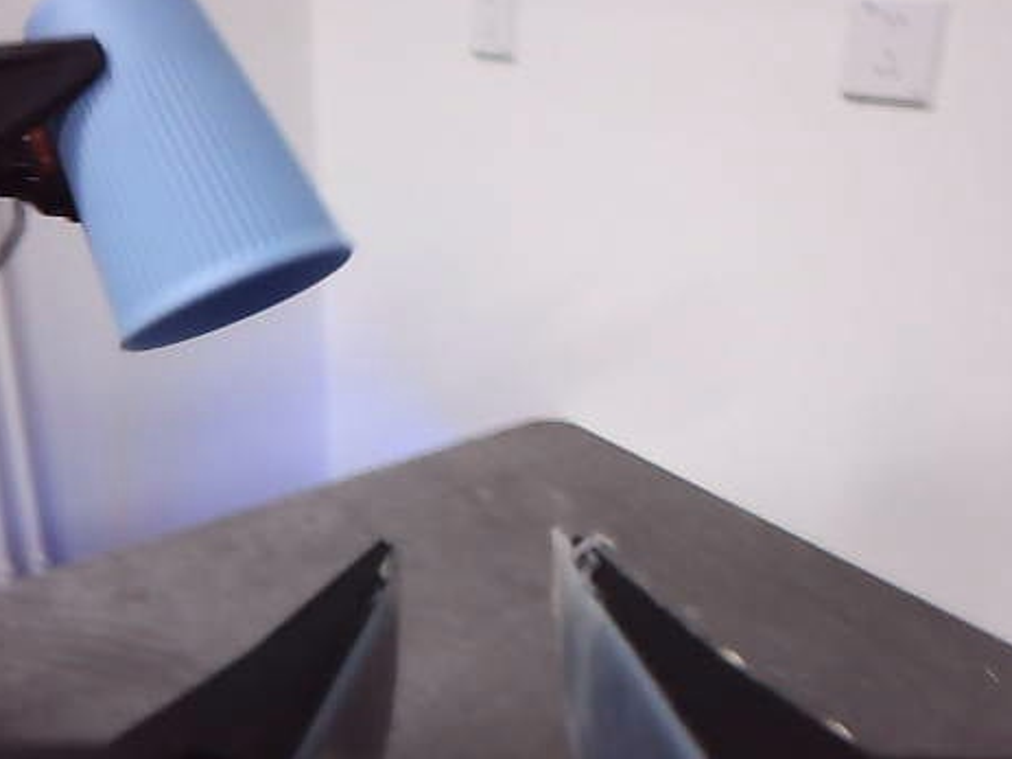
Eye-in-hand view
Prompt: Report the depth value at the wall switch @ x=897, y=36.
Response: 830 mm

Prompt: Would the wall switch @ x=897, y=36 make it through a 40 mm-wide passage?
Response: No

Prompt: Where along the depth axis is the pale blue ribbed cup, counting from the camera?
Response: 272 mm

